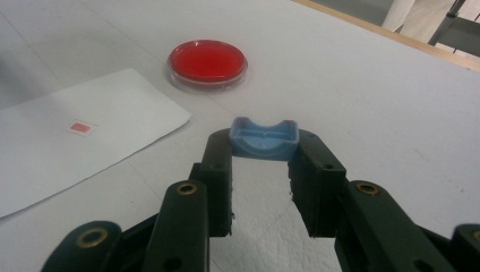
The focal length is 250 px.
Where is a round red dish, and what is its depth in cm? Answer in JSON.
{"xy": [207, 62], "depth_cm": 24.4}
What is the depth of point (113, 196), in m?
0.151
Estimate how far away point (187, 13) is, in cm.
35.8
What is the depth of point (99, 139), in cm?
18.1
